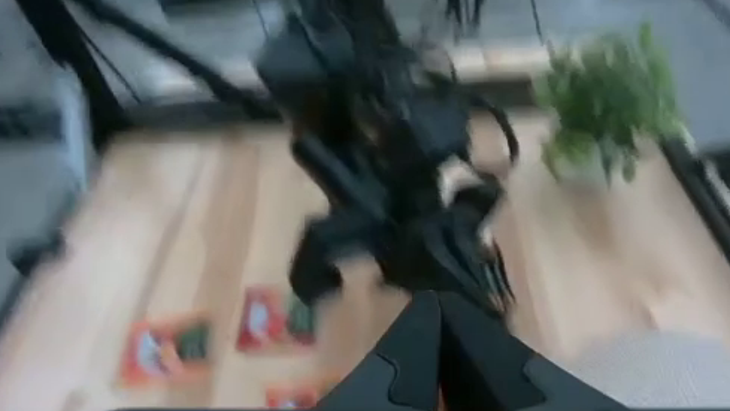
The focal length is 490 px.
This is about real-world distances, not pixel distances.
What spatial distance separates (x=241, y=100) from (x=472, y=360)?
63.1 centimetres

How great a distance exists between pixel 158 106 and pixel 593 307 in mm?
626

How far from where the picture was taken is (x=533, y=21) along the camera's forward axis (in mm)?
2575

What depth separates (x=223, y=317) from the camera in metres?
0.47

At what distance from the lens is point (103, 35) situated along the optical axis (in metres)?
0.61

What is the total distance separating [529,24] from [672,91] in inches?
91.85

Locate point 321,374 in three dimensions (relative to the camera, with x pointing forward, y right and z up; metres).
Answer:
(0.420, -0.037, -0.147)

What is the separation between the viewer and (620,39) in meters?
0.48

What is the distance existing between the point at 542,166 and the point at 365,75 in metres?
0.33

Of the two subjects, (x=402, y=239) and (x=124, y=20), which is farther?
(x=124, y=20)

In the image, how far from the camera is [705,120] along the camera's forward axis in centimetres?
188.8

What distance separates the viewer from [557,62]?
1.660 feet

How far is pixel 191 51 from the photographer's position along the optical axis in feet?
2.06

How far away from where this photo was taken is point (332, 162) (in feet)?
1.18

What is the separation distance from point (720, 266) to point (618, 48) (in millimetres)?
237

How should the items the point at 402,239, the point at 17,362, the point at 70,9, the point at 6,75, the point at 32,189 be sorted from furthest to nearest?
the point at 6,75, the point at 32,189, the point at 70,9, the point at 17,362, the point at 402,239

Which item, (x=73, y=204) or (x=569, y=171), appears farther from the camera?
(x=73, y=204)

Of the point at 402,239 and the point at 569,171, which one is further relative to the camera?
the point at 569,171

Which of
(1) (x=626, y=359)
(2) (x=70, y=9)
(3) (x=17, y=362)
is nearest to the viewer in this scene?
(1) (x=626, y=359)

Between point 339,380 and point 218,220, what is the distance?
250 mm

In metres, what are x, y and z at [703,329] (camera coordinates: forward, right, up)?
(0.409, 0.301, -0.110)

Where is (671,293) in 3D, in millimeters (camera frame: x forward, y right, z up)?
(438, 289, -83)

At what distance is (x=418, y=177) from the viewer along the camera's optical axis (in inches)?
13.06
